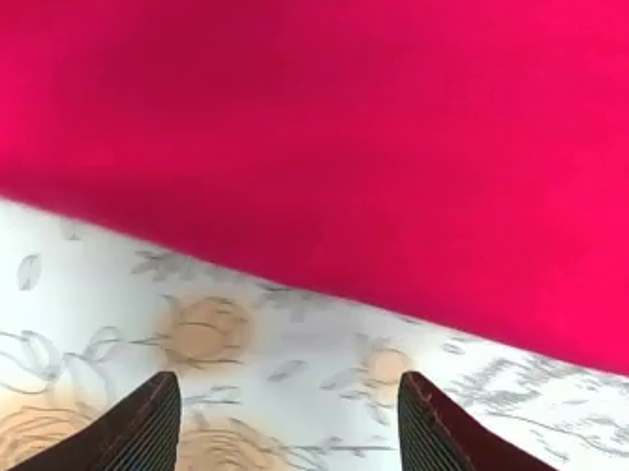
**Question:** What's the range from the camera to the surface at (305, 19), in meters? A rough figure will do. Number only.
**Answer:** 0.15

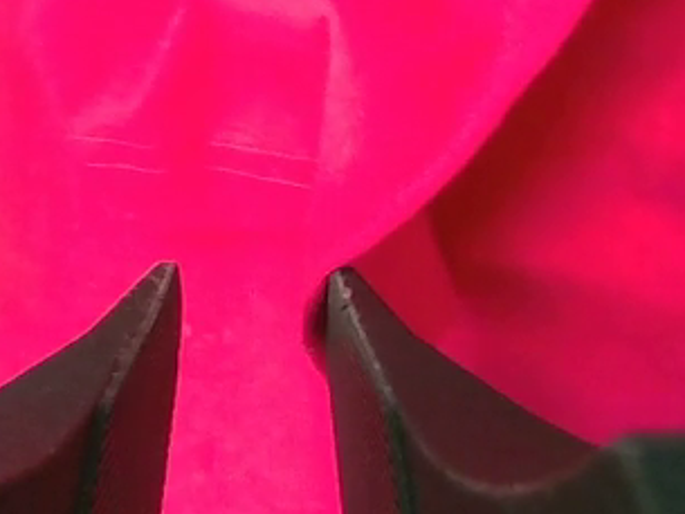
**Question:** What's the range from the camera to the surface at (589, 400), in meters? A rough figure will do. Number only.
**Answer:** 0.17

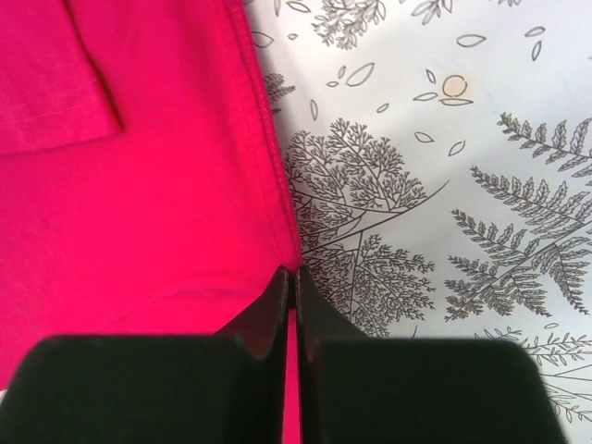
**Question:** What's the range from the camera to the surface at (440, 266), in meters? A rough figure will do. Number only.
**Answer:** 0.15

